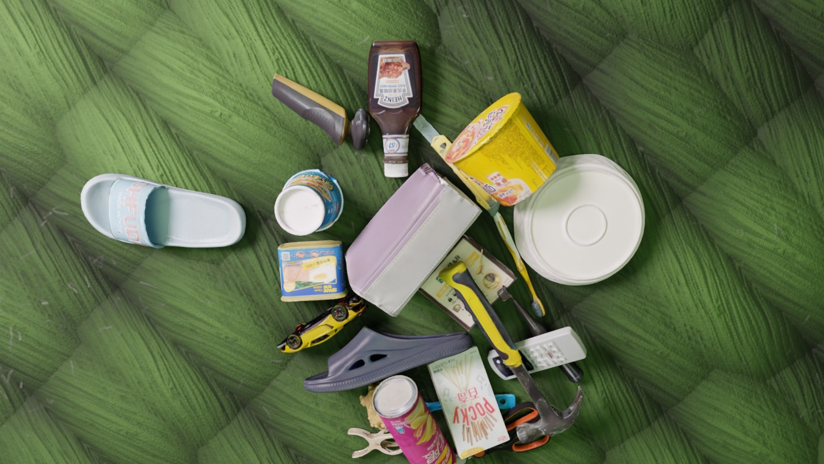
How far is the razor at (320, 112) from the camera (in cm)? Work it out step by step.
Edge pixels: (272, 93), (369, 132)
True size across the line of sight: about 15.6 cm
Size in pixels = sqrt((369 - 272)^2 + (132 - 93)^2) = 105 px
Focal length: about 590 px
Distance = focal length * true size / size in pixels = 590 * 15.6 / 105 = 87.7 cm
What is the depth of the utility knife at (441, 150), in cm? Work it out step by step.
Edge pixels: (417, 116), (497, 212)
True size across the line of sight: about 19.0 cm
Size in pixels = sqrt((497 - 417)^2 + (212 - 116)^2) = 125 px
Distance = focal length * true size / size in pixels = 590 * 19.0 / 125 = 89.7 cm
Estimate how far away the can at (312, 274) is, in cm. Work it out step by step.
Edge pixels: (279, 270), (344, 270)
True size across the line of sight: about 10.1 cm
Size in pixels = 344 - 279 = 65 px
Distance = focal length * true size / size in pixels = 590 * 10.1 / 65 = 91.7 cm
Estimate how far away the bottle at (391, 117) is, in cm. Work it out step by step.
Edge pixels: (394, 40), (394, 177)
True size across the line of sight: about 20.3 cm
Size in pixels = 177 - 40 = 137 px
Distance = focal length * true size / size in pixels = 590 * 20.3 / 137 = 87.4 cm
